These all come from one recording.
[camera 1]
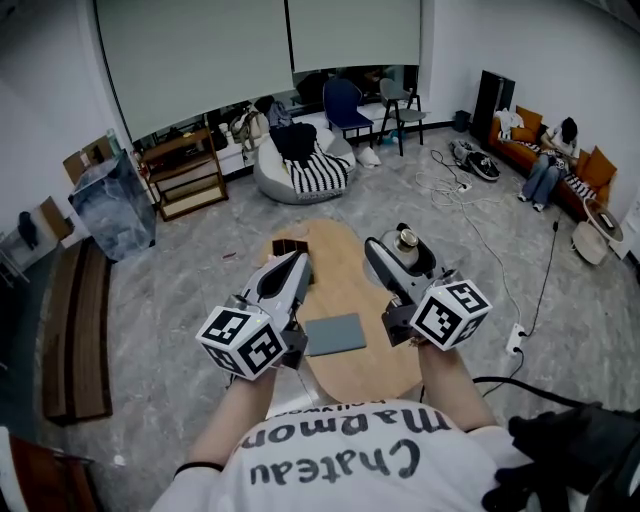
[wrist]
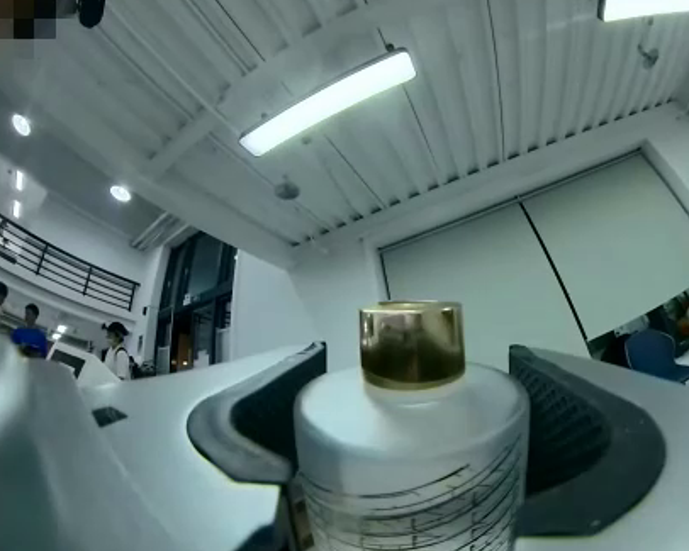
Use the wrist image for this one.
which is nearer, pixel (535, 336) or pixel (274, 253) Pixel (535, 336)
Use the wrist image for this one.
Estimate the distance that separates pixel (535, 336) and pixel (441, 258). 124 cm
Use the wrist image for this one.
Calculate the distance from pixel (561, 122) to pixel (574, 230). 114 cm
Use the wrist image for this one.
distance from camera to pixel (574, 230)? 185 cm
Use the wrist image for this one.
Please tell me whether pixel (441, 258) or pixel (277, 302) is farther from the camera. Pixel (277, 302)
